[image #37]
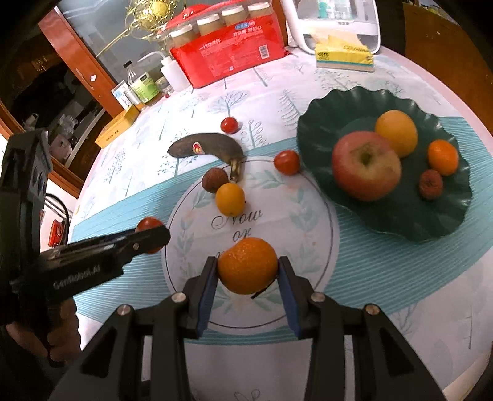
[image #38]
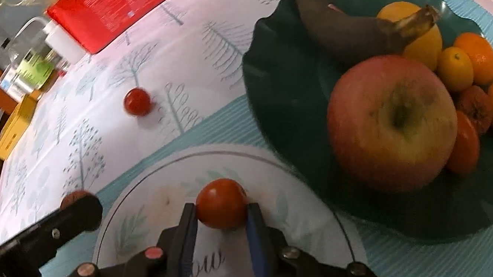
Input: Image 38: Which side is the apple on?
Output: right
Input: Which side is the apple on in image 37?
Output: right
